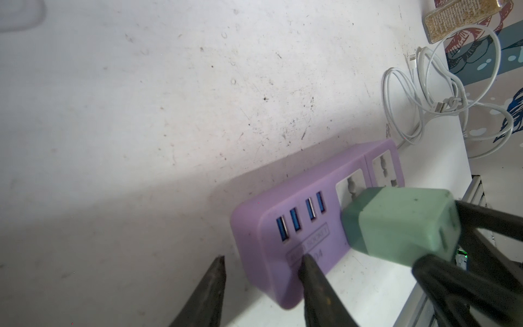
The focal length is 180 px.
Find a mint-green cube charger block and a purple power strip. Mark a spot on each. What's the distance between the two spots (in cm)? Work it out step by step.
Mint-green cube charger block: pixel (400, 223), depth ≈ 8.9 cm
Purple power strip: pixel (286, 224), depth ≈ 9.3 cm
Gap across the image ≈ 5.5 cm
Depth gap = 9.3 − 8.9 = 0.4 cm
Straight-line distance = √(gap across the image² + depth gap²) = √(5.5² + 0.4²) = 5.5 cm
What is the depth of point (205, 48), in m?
0.111
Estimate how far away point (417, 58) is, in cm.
30.8
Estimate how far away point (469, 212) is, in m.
0.094
